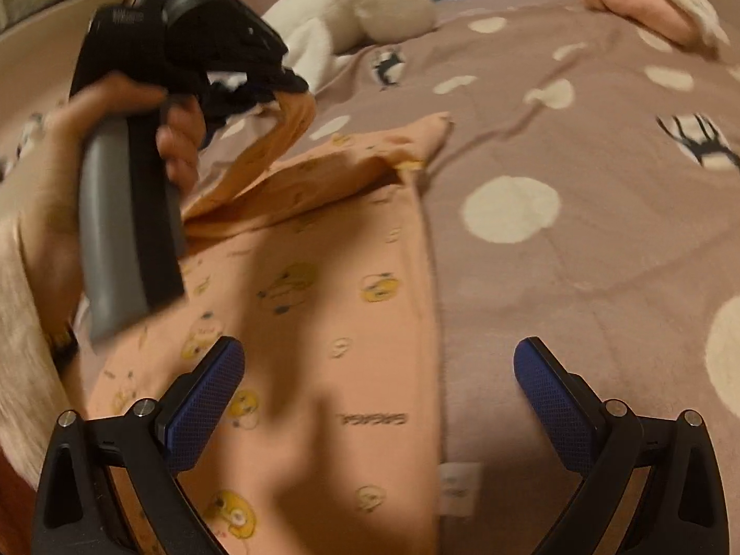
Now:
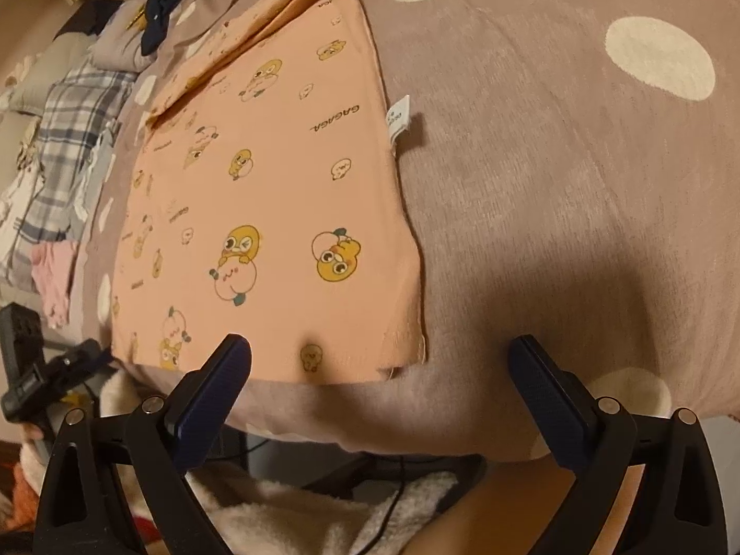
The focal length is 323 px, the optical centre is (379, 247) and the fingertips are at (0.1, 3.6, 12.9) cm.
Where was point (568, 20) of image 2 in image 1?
[675, 312]
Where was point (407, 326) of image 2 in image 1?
out of view
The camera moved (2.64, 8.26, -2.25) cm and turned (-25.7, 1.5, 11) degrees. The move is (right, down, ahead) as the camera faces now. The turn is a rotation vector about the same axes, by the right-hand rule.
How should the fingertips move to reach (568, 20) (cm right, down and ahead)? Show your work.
Same point in image 1: (675, 312)
Lens distortion: too large to triangulate
Depth by eye: about 11.9 cm
Right of the camera: about 10.2 cm
Down from the camera: about -12.3 cm
Offset = (right, down, depth) - fingertips = (10.2, -12.3, 11.9) - (0.1, 3.6, 12.9) = (10.1, -15.9, -1.0) cm
If I closed now, would that point be between the fingertips? no
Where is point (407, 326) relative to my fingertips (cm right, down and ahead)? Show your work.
Same point in image 1: out of view, so can't triangulate
Depth by eye: about 11.1 cm
Right of the camera = (x - centre x) * depth / focal length = (407 - 379) * 11.1 / 323 = 1.0 cm
Down from the camera = (y - centre y) * depth / focal length = (326 - 247) * 11.1 / 323 = 2.7 cm
Offset = (right, down, depth) - fingertips = (1.0, 2.7, 11.1) - (0.1, 3.6, 12.9) = (0.9, -0.9, -1.8) cm
If I closed now, would that point be between the fingertips? maybe
